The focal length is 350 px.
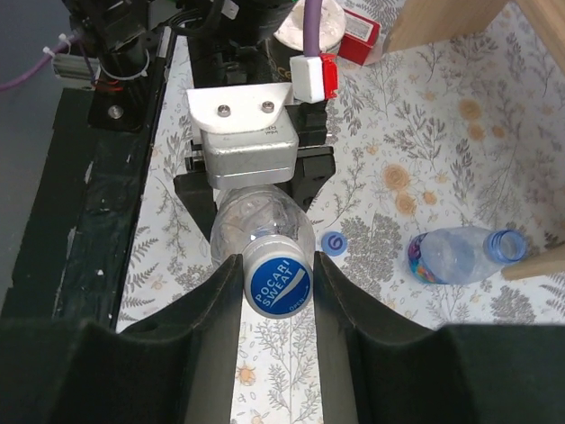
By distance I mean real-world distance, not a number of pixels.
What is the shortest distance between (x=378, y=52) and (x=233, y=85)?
40.3 centimetres

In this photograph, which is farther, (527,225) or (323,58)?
(527,225)

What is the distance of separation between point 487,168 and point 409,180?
128mm

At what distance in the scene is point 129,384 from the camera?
3.0cm

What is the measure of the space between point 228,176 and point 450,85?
1.743 ft

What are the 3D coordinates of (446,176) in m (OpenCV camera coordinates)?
(0.237, -0.051, 0.510)

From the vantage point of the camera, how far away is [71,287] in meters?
0.41

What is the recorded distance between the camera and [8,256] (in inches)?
15.95

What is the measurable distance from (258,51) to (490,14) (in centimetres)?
53.3

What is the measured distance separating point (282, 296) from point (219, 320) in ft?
0.19

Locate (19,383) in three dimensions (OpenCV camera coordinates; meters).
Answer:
(-0.023, 0.015, 0.031)

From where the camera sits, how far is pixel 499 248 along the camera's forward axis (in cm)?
31.1

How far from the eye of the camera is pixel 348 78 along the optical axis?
1.774 ft

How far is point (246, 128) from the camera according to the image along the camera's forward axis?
15.4cm

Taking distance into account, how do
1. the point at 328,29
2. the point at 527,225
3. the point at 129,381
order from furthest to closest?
the point at 527,225 → the point at 328,29 → the point at 129,381

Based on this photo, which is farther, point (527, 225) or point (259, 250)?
point (527, 225)

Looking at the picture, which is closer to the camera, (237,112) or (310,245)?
(237,112)

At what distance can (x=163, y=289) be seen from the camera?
1.359ft

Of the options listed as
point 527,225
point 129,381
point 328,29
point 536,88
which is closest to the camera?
point 129,381

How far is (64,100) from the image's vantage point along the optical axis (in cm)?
47.3

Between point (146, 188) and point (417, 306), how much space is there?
1.234 feet

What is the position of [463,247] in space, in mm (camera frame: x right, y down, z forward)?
(176, 34, 341)

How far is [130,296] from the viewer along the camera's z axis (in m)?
0.41
